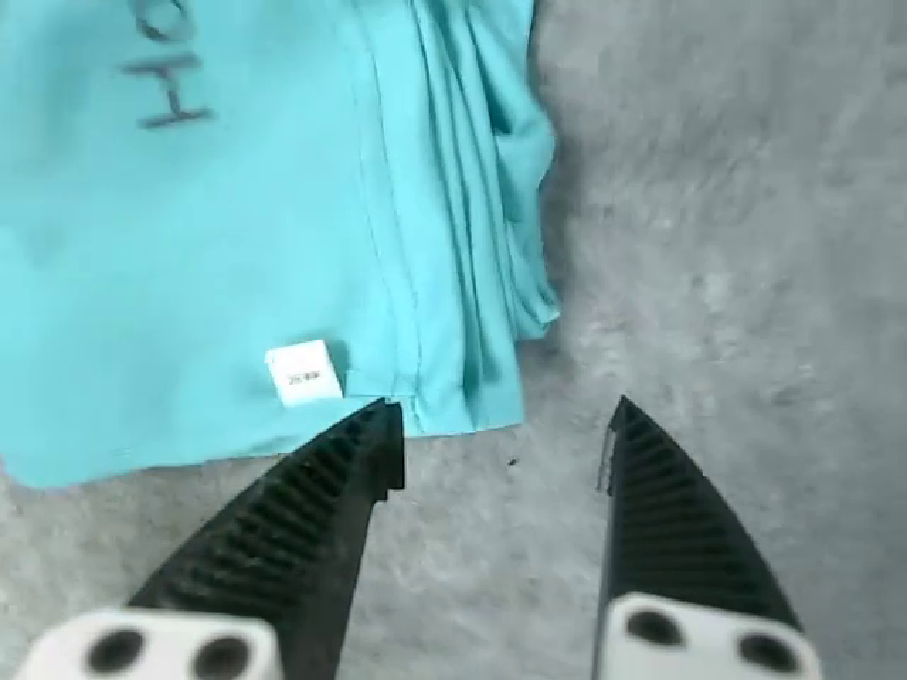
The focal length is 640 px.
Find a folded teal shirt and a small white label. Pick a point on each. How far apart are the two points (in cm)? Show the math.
Folded teal shirt: at (214, 211), depth ≈ 16.9 cm
Small white label: at (303, 376), depth ≈ 17.7 cm
Difference across the image ≈ 4.9 cm
Depth difference = 17.7 - 16.9 = 0.8 cm
Total distance = √(difference across the image² + depth difference²) = √(4.9² + 0.8²) = 5.0 cm
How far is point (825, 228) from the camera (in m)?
0.17
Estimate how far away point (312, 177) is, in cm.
16.6
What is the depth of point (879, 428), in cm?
18.4
